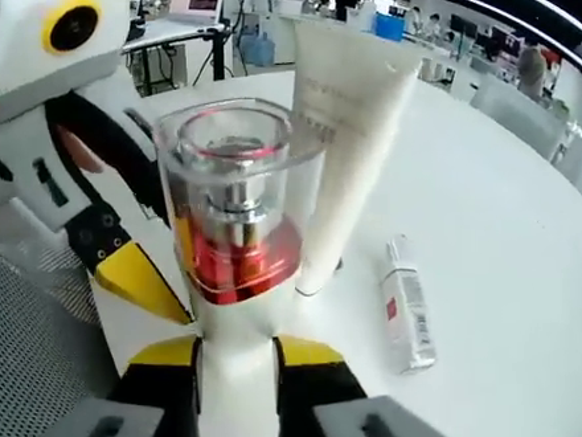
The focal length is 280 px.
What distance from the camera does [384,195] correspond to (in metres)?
0.33

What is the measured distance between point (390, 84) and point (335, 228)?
0.08m

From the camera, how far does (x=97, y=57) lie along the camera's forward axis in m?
0.09

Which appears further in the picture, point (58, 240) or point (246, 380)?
point (246, 380)

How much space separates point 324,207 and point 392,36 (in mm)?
2907

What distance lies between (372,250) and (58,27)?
28.3cm

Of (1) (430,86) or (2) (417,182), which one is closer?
(2) (417,182)

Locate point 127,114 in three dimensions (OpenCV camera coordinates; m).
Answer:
(-0.083, -0.055, 0.120)

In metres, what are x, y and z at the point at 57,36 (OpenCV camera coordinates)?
(-0.081, -0.069, 0.058)

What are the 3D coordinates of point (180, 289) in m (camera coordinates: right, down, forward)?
(-0.087, 0.058, 0.207)

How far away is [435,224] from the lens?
308 mm

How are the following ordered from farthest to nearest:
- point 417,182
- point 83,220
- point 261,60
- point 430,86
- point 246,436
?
point 261,60 → point 430,86 → point 417,182 → point 246,436 → point 83,220

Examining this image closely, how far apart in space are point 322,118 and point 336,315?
0.510ft

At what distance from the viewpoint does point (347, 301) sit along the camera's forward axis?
221 millimetres

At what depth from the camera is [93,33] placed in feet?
0.24

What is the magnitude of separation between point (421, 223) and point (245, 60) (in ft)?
12.02

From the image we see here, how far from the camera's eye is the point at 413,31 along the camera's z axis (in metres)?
4.01

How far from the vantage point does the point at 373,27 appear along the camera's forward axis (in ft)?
7.36

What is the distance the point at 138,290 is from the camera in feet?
0.32

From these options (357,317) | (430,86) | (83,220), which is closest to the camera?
(83,220)

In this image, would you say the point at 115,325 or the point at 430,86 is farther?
the point at 430,86

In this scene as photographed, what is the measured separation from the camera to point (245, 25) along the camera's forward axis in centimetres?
315.7

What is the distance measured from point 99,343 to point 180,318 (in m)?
0.14
